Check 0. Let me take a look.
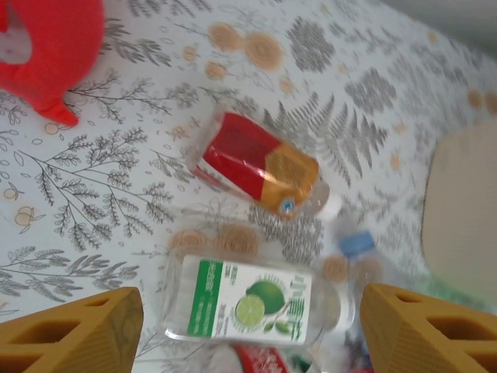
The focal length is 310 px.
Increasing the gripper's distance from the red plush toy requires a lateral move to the right.
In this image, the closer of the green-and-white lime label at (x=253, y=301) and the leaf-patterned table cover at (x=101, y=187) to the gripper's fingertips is the green-and-white lime label.
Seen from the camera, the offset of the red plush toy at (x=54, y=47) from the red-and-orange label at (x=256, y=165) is 14 cm to the left, 8 cm up and 1 cm back.
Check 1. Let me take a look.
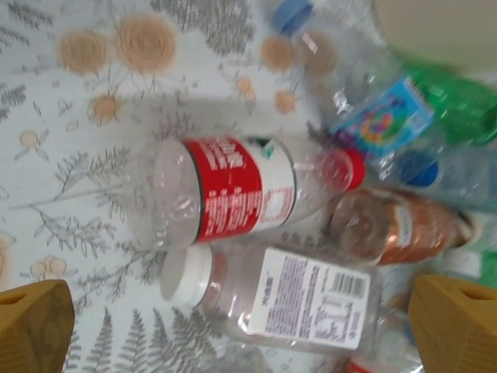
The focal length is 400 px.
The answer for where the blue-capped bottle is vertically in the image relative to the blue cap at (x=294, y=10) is down.
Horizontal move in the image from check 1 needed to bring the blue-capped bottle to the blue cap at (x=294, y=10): left.
